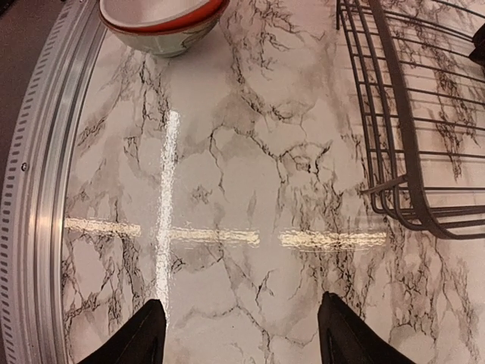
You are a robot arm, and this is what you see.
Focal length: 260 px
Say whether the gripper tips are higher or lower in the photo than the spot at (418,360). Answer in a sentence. In the photo, the gripper tips appear higher than the spot at (418,360).
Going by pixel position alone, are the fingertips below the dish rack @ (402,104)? Yes.
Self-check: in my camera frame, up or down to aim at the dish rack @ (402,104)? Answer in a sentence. Aiming the end effector at the dish rack requires, in the camera image, a move up.
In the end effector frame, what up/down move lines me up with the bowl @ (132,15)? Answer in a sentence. In the eye-in-hand camera, the up/down gap between the gripper's aim and the bowl @ (132,15) is 13.5 centimetres up.
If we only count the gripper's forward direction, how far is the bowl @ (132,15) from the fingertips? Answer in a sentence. Counting only the direction the gripper points, the bowl @ (132,15) is ahead of the jaw tips by 17.4 centimetres.
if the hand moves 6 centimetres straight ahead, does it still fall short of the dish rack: no
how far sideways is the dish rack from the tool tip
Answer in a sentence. Taken left-right from the claw, the dish rack is located 6.6 centimetres to the right.
